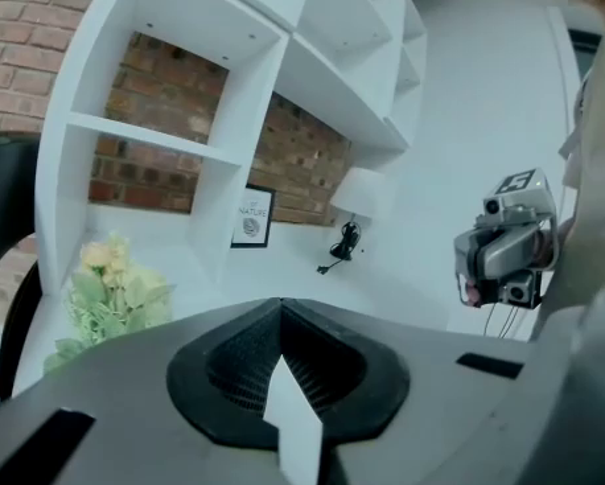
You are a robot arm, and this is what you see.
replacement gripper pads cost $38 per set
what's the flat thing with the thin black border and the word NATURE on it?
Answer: a framed print
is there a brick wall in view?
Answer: yes
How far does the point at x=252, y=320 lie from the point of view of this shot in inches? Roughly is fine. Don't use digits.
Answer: three inches
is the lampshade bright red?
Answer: no, it's white
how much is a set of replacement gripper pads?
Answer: $38
